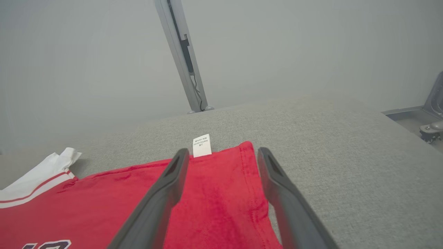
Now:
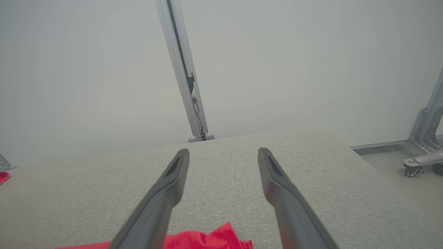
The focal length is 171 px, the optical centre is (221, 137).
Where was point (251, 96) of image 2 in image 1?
[255, 61]
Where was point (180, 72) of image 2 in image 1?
[172, 35]
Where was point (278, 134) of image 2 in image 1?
[291, 97]
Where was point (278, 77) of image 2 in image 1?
[285, 36]
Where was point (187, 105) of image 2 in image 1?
[183, 75]
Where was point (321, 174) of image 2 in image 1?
[351, 137]
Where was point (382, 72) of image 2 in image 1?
[403, 28]
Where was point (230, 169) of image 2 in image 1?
[238, 137]
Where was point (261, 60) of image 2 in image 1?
[266, 16]
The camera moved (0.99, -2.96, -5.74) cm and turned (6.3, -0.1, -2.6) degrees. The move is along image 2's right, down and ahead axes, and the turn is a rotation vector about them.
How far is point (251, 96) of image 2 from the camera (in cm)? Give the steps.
Match in image 1: (255, 61)
Lens distortion: small
Corrected for the turn = (255, 61) rotated by (-6.3, 0.1, 2.6) degrees = (257, 84)
Shift in y = 84 − 96 = -12 px
Pixels from centre = 84 − 137 = -53 px
Depth = (focal length × move down − pixels from centre × move ahead) / shift = (171 × (-2.96) − (-53) × (-5.74)) / (-12) = (-506.16 − 304.22) / (-12) = -810.38 / (-12) = 67.5 cm
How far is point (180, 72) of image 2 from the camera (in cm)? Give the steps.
Match in image 1: (172, 35)
Lens distortion: small
Corrected for the turn = (172, 35) rotated by (-6.3, 0.1, 2.6) degrees = (179, 57)
Shift in y = 57 − 72 = -15 px
Pixels from centre = 57 − 137 = -80 px
Depth = (focal length × move down − pixels from centre × move ahead) / shift = (171 × (-2.96) − (-80) × (-5.74)) / (-15) = (-506.16 − 459.2) / (-15) = -965.36 / (-15) = 64.4 cm
